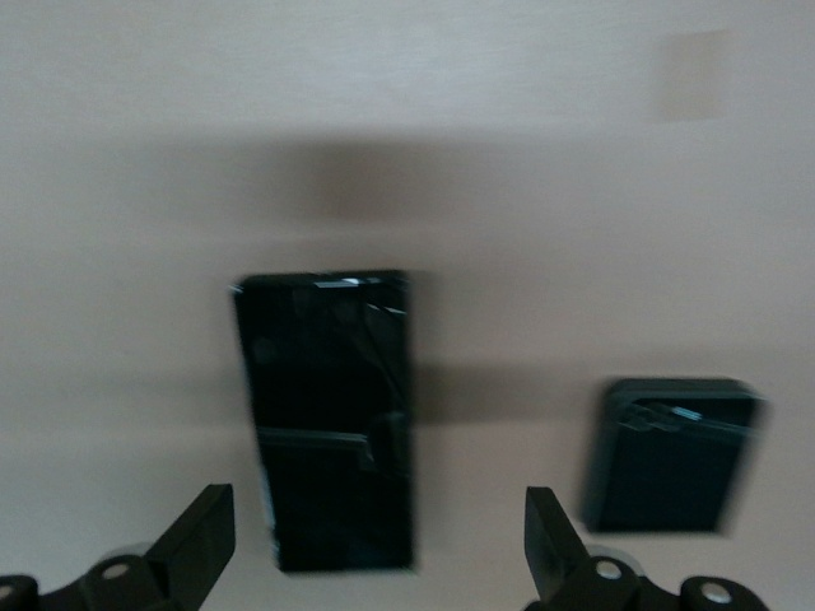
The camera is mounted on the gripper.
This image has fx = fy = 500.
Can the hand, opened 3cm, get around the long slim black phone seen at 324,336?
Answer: No
